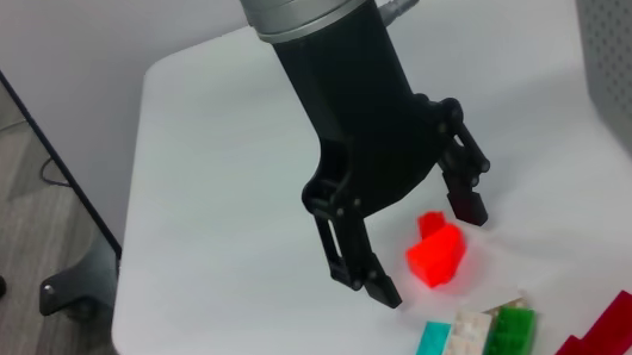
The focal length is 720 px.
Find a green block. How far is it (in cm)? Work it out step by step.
Pixel: (510, 340)
Opposite edges: (491, 337), (530, 345)
Size in pixels = √((530 - 491)² + (345 - 337)²) = 40 px
Actual size ≈ 1.8 cm
Depth = focal length × actual size / size in pixels = 720 × 1.8 / 40 = 32.4 cm
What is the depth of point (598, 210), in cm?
38.3
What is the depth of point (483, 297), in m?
0.366
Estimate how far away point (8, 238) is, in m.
2.123
